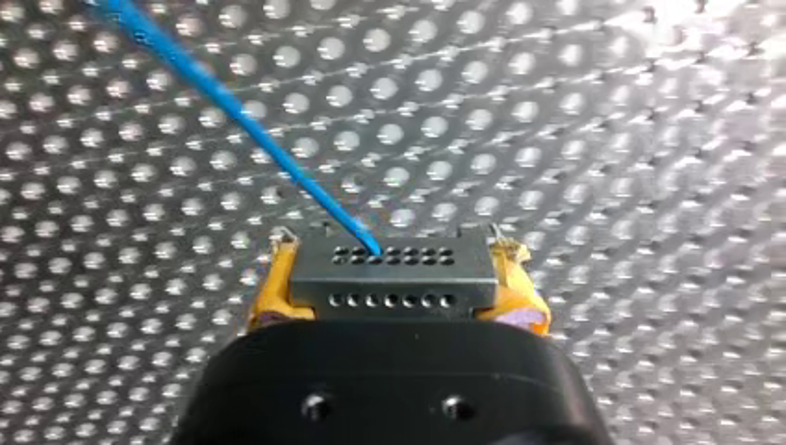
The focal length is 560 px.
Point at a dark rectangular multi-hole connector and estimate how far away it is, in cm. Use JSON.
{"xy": [429, 280], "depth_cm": 11.6}
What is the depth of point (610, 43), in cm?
23.3
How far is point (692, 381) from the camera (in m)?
0.287
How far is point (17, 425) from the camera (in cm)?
33.0
